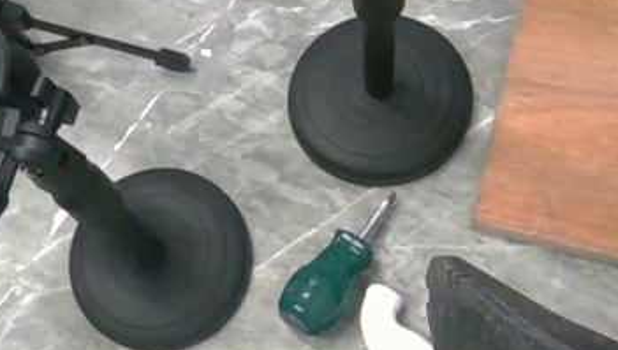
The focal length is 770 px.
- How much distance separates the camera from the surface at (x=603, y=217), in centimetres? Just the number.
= 43
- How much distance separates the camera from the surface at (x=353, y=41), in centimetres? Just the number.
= 47
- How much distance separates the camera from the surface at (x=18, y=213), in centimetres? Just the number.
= 47
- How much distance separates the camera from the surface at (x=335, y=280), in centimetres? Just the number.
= 41
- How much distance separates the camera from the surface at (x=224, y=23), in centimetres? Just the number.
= 50
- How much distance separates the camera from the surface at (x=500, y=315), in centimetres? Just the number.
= 11
